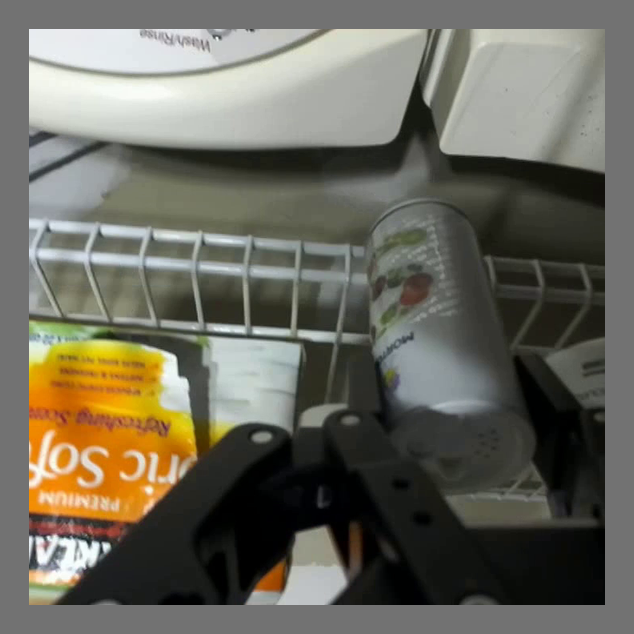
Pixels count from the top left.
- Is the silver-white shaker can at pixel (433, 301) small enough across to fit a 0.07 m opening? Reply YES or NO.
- YES
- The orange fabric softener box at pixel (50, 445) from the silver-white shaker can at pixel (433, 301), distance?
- 0.179 m
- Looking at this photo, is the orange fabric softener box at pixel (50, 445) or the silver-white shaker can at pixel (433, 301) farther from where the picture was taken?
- The orange fabric softener box
